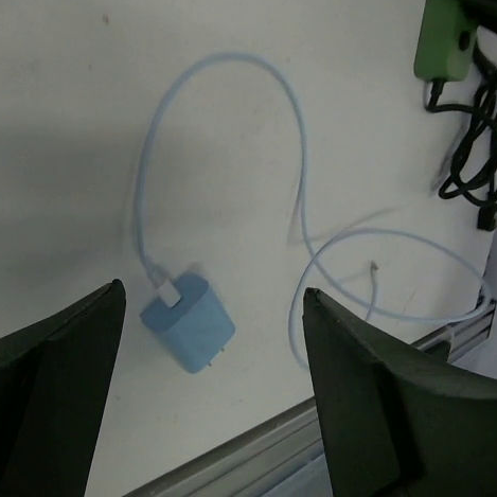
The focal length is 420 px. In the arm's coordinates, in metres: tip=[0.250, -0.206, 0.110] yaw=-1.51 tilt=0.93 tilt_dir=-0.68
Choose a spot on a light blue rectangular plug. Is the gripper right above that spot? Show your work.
Light blue rectangular plug: at (194, 327)
Spot straight below the gripper: (99, 246)
Gap right in the image ≈ 0.043 m
Gap up in the image ≈ -0.052 m
Image right, in the arm's axes = (cos(yaw), sin(yaw)) = (cos(-1.51), sin(-1.51)) = (0.061, -0.998)
Image up, in the arm's axes = (-sin(yaw), cos(yaw)) = (0.998, 0.061)
Move = gap right × image right + gap up × image up = 0.043 × (0.061, -0.998) + (-0.052) × (0.998, 0.061) = (-0.049, -0.046) m
Target = tip + move = (0.250, -0.206) + (-0.049, -0.046) = (0.201, -0.252) m
Distance to move = √((-0.049)² + (-0.046)²) = 0.067 m
Lined up (within 0.02 m)? 0.067 ≥ 0.02, so no
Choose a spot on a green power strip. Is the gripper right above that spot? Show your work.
Green power strip: at (446, 43)
Spot straight below the gripper: (99, 246)
Gap right in the image ≈ 0.300 m
Gap up in the image ≈ 0.135 m
Image right, in the arm's axes = (cos(yaw), sin(yaw)) = (cos(-1.51), sin(-1.51)) = (0.061, -0.998)
Image up, in the arm's axes = (-sin(yaw), cos(yaw)) = (0.998, 0.061)
Move = gap right × image right + gap up × image up = 0.300 × (0.061, -0.998) + 0.135 × (0.998, 0.061) = (0.153, -0.291) m
Target = tip + move = (0.250, -0.206) + (0.153, -0.291) = (0.403, -0.497) m
Distance to move = √(0.153² + (-0.291)²) = 0.329 m
Lined up (within 0.02 m)? 0.329 ≥ 0.02, so no
